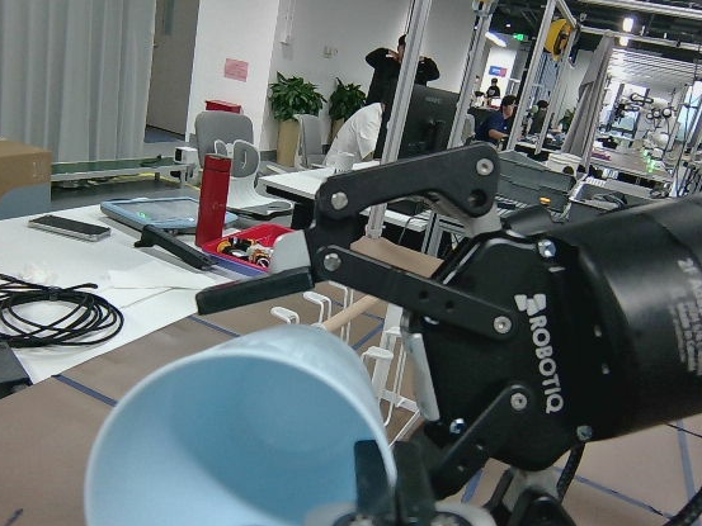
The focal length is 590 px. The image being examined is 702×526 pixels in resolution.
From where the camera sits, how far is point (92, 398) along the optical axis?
0.66 metres

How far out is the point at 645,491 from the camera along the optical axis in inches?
27.44

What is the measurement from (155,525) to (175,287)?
1.04 metres

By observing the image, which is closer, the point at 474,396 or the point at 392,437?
the point at 474,396

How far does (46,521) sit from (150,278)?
0.73 m

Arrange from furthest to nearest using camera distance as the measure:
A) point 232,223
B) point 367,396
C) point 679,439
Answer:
1. point 232,223
2. point 679,439
3. point 367,396

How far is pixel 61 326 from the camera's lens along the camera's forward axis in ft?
3.03

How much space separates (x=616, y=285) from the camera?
0.17 m

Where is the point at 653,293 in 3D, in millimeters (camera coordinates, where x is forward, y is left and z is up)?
(175, -90, -9)

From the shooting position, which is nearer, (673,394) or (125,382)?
(673,394)

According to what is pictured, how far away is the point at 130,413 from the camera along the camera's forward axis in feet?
0.54

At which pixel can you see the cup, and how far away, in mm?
(222,454), 195 mm

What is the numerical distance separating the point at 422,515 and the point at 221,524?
0.09 m

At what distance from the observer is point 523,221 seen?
8.09 inches

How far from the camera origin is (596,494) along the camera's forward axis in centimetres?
67.2

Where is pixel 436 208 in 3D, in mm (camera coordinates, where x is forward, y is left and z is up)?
(201, -29, 19)

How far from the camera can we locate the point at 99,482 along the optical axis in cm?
15.5

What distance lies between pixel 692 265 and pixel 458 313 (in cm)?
7.2
